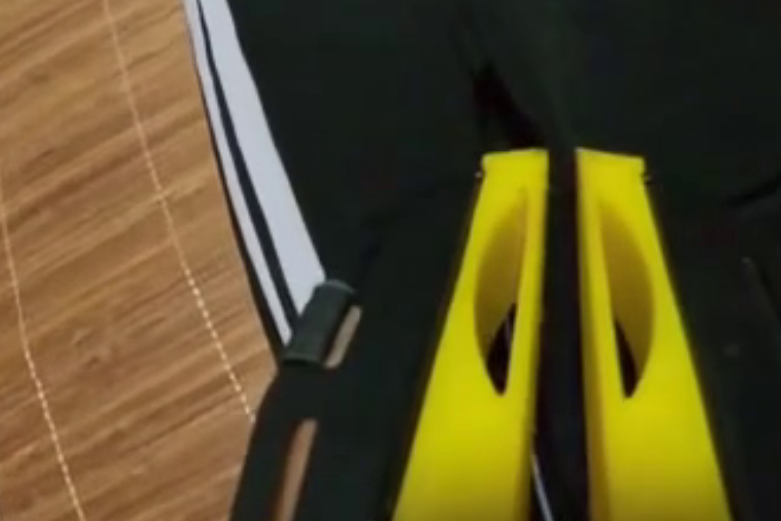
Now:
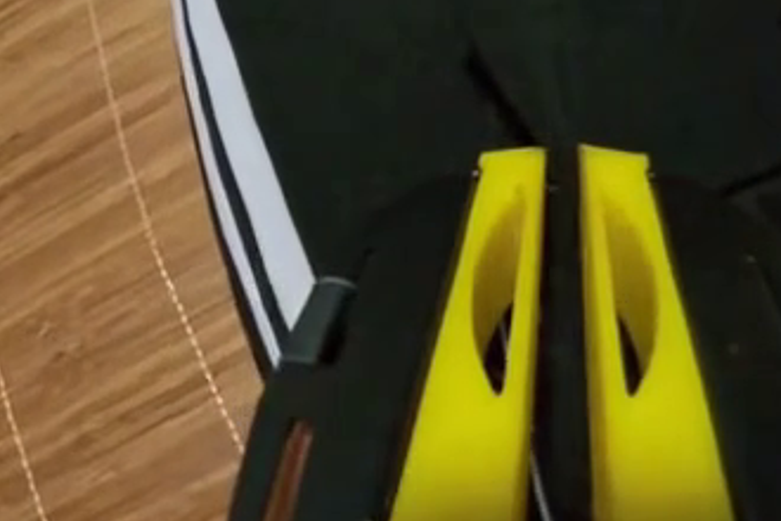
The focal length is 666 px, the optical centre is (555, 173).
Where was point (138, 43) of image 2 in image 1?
[161, 66]
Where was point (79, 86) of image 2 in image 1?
[105, 106]
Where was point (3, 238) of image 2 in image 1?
[36, 250]
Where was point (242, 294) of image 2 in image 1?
[262, 299]
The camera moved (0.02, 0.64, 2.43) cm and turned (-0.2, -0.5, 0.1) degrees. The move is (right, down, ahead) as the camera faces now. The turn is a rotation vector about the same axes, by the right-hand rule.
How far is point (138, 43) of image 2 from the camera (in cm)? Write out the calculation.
Same point in image 1: (161, 66)
Lens distortion: too large to triangulate
Depth ~ 26.6 cm
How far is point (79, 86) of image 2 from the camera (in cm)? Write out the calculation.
Same point in image 1: (105, 106)
Lens distortion: too large to triangulate
Depth ~ 25.4 cm
